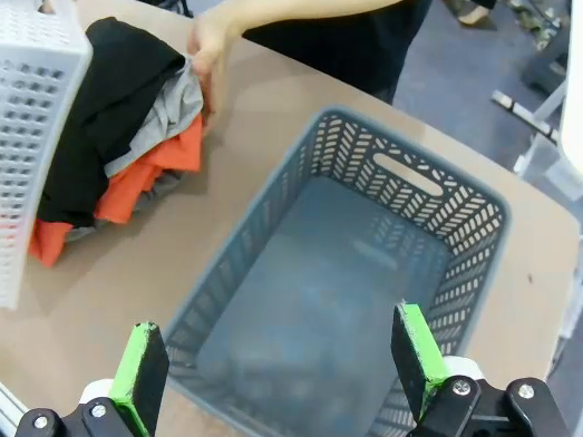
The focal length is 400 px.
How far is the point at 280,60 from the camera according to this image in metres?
0.580

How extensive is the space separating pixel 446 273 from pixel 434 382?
39.0cm

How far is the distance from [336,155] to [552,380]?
1.414 meters

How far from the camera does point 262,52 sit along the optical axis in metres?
0.584

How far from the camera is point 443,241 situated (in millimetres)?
474

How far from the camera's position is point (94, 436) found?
7.8cm

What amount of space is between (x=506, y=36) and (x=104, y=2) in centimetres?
225.4

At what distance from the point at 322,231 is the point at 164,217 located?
188 mm

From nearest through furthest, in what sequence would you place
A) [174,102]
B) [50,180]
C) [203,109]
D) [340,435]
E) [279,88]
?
[50,180] < [340,435] < [174,102] < [203,109] < [279,88]

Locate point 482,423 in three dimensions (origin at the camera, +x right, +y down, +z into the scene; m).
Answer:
(0.047, 0.050, 0.084)

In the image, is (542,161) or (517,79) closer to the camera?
(542,161)

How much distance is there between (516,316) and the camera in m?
0.446

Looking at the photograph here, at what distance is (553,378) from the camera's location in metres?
1.247

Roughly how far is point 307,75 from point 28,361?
0.535 metres

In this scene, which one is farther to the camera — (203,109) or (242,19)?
(203,109)

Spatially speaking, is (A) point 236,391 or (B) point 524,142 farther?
(B) point 524,142

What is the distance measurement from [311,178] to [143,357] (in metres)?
0.401

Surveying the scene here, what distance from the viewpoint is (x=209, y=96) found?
0.448 meters

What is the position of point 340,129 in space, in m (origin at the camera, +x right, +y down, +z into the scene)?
(0.051, -0.093, 0.417)

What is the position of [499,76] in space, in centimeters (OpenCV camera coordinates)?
(108.7, -75.3, 185.0)

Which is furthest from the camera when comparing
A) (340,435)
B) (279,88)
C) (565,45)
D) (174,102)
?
(565,45)

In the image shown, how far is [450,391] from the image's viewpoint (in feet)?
0.286

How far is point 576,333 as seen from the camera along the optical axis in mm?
1317
